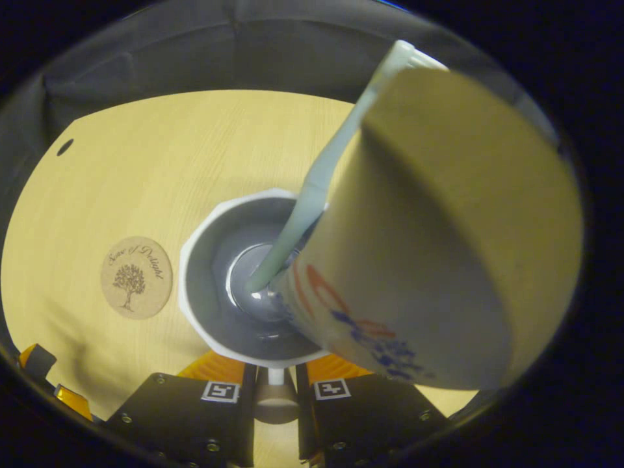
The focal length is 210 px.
[request] From where this photo was taken, how far away is the white faceted ceramic cup seen at 238,286 (millimetres)? Roughly is fine. Answer in a sentence.
[reply] The camera is 126mm from the white faceted ceramic cup seen at 238,286.
[request] Estimate how far from the lens the point at 234,195 is. (in millimetres) Roughly is fine. Tell me briefly.
[reply] 201mm, roughly.
[request] which of the point at 129,223 and the point at 309,152 does the camera see from farther away
Tell me briefly.
[reply] The point at 309,152, I'd say.
